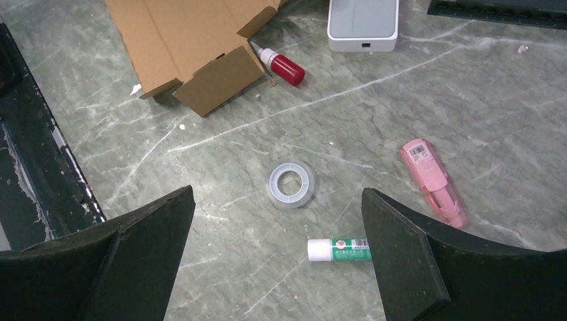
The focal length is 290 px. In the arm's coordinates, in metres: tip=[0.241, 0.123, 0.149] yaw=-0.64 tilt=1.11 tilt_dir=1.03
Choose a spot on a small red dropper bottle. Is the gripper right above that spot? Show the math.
Small red dropper bottle: pixel (280, 65)
Spot straight below the gripper: (313, 210)
Gap right in the image ≈ -0.029 m
Gap up in the image ≈ 0.149 m
Image right, in the arm's axes = (cos(yaw), sin(yaw)) = (cos(-0.64), sin(-0.64)) = (0.802, -0.597)
Image up, in the arm's axes = (-sin(yaw), cos(yaw)) = (0.597, 0.802)
Move = gap right · image right + gap up · image up = -0.029 · (0.802, -0.597) + 0.149 · (0.597, 0.802) = (0.066, 0.137) m
New position = tip + move = (0.241, 0.123) + (0.066, 0.137) = (0.307, 0.260) m
Length of the move = √(0.066² + 0.137²) = 0.152 m
Lined up (within 0.02 m)? 0.152 ≥ 0.02, so no
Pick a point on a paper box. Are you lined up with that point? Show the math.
Paper box: pixel (186, 36)
Spot straight below the gripper: (313, 210)
Gap right in the image ≈ -0.154 m
Gap up in the image ≈ 0.215 m
Image right, in the arm's axes = (cos(yaw), sin(yaw)) = (cos(-0.64), sin(-0.64)) = (0.802, -0.597)
Image up, in the arm's axes = (-sin(yaw), cos(yaw)) = (0.597, 0.802)
Move = gap right · image right + gap up · image up = -0.154 · (0.802, -0.597) + 0.215 · (0.597, 0.802) = (0.005, 0.264) m
New position = tip + move = (0.241, 0.123) + (0.005, 0.264) = (0.246, 0.387) m
Length of the move = √(0.005² + 0.264²) = 0.264 m
Lined up (within 0.02 m)? 0.264 ≥ 0.02, so no
